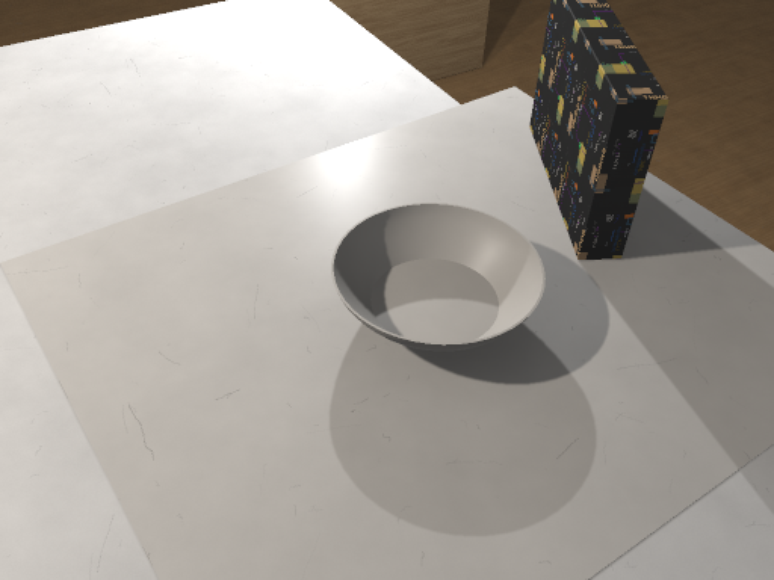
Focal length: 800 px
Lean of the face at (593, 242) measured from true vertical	0 degrees
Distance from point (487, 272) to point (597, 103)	0.138 metres
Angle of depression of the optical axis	43 degrees
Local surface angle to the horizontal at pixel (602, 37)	0 degrees
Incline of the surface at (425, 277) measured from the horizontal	0 degrees
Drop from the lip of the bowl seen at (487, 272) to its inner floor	0.031 metres
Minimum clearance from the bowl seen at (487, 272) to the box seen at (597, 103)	0.052 metres
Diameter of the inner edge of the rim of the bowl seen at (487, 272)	0.139 metres
